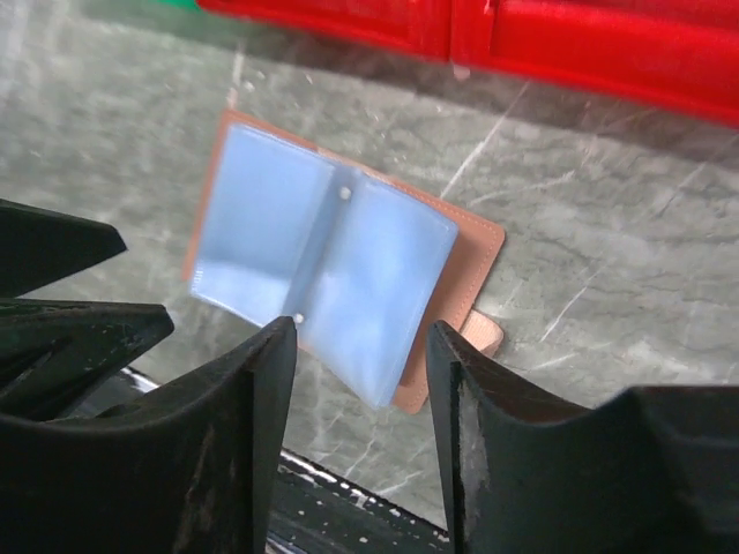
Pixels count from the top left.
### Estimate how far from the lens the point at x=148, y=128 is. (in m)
0.266 m

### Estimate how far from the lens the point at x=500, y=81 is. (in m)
0.196 m

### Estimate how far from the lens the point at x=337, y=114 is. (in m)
0.224 m

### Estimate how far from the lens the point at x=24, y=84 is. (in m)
0.294 m

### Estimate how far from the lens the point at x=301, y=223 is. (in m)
0.230 m

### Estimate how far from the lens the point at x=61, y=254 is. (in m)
0.192 m

